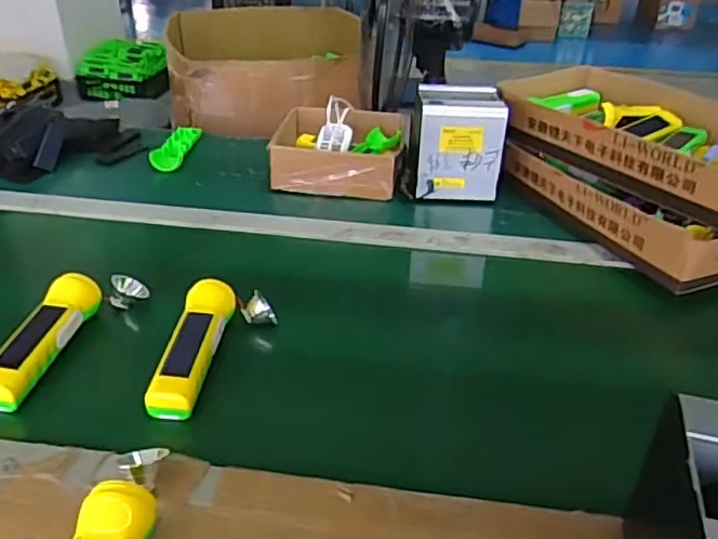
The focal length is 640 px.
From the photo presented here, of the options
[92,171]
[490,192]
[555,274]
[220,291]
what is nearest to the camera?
[220,291]

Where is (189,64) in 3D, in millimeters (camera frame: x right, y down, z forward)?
(-383, -463, 1443)

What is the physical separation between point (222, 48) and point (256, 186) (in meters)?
1.015

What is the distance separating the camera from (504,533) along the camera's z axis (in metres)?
0.494

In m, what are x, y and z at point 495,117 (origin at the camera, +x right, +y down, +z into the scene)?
(0.191, -0.212, 0.889)

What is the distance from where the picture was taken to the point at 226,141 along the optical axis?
1118mm

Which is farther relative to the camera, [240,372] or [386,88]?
[386,88]

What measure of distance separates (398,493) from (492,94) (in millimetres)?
650

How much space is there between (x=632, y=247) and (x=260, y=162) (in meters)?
0.581

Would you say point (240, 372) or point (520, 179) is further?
point (520, 179)

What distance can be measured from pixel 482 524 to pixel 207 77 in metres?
1.237

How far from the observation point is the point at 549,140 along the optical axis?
918 mm

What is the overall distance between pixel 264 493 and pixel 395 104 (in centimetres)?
103.5

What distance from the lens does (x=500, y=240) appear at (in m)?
0.869

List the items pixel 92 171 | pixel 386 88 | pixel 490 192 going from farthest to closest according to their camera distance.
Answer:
pixel 386 88 → pixel 92 171 → pixel 490 192

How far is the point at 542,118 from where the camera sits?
91.9 cm

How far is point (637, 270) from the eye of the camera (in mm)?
813

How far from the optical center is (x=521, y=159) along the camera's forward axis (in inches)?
38.01

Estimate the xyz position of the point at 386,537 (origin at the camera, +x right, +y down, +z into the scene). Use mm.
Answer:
(21, 206, 490)

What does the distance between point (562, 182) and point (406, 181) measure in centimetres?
23.3

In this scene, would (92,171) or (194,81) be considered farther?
(194,81)

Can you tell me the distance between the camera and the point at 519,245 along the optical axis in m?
0.860

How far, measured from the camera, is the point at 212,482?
531 millimetres
